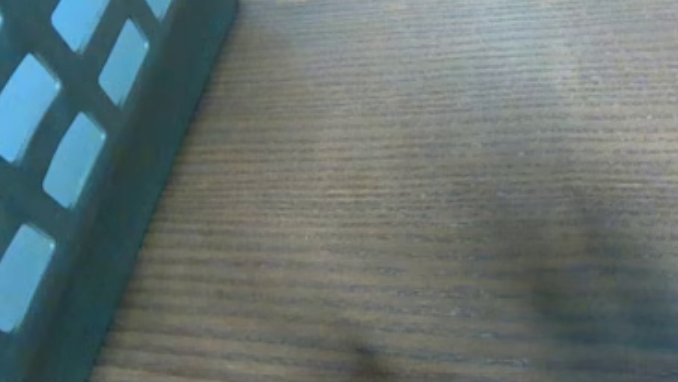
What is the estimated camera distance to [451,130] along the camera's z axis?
214 mm

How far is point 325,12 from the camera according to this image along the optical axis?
0.875 ft

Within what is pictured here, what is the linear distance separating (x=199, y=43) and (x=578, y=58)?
0.475 ft

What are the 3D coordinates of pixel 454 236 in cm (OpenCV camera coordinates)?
(3.8, 1.5, 19.2)

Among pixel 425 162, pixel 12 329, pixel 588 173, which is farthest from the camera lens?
pixel 425 162

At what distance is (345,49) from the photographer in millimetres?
251

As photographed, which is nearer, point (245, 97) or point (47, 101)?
point (47, 101)

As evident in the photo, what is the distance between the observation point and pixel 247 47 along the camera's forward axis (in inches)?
10.57

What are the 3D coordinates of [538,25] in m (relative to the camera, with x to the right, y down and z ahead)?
(0.077, -0.064, 0.229)

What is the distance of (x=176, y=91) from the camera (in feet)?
0.771

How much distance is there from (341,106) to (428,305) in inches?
3.51

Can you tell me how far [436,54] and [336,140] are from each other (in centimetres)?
5.2

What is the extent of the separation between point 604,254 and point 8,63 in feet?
0.542

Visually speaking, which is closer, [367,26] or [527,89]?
[527,89]

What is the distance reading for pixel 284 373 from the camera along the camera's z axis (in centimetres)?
18.5

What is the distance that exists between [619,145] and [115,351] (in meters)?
0.180

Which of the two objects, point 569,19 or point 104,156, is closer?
point 104,156

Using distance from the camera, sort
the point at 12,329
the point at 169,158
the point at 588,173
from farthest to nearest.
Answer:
the point at 169,158 → the point at 588,173 → the point at 12,329

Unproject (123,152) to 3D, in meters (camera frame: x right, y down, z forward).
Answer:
(-0.067, -0.011, 0.205)

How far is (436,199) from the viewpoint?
7.91 inches

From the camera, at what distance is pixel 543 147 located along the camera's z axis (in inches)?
7.83

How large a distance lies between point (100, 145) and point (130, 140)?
17 mm

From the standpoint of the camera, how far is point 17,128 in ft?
0.541
